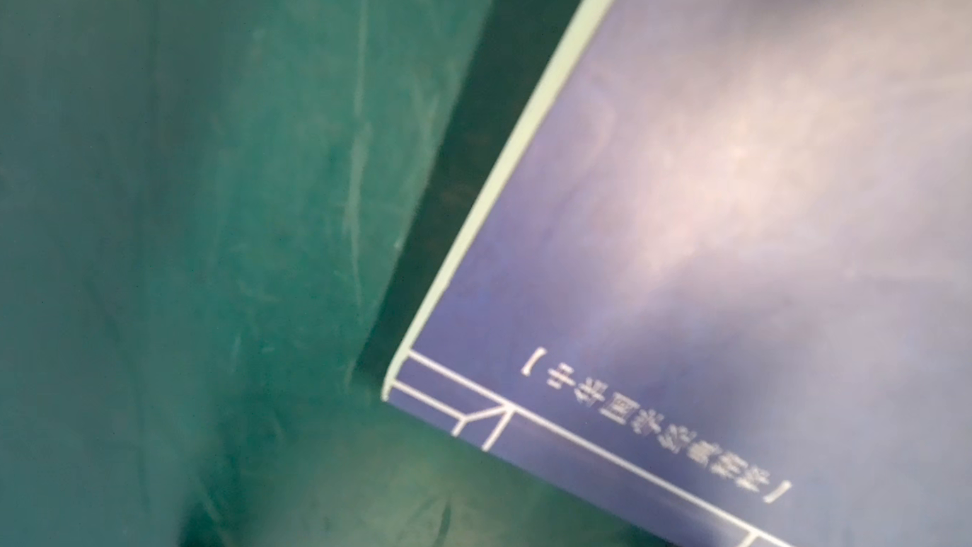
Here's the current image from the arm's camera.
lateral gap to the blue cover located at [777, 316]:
right 5 cm
